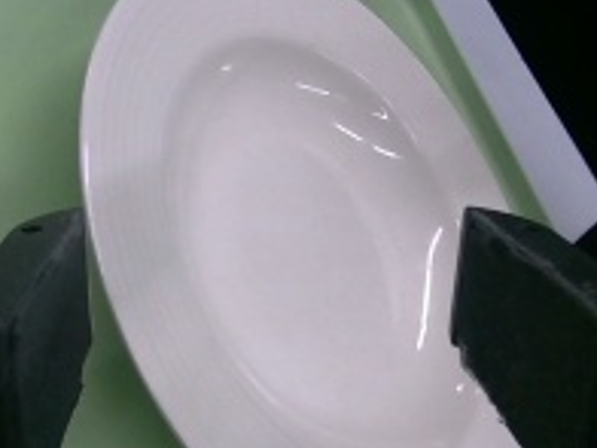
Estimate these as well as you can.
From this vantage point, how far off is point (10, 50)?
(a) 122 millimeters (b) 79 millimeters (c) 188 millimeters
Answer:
(c)
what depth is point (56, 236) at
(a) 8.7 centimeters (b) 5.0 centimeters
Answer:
(a)
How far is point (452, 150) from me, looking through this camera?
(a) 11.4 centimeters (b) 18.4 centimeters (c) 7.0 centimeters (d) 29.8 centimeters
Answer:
(d)
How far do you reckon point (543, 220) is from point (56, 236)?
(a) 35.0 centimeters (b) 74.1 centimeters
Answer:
(a)
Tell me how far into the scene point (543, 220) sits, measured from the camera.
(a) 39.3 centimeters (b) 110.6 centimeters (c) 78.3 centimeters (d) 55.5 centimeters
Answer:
(a)
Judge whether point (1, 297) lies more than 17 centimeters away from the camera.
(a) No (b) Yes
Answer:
(a)
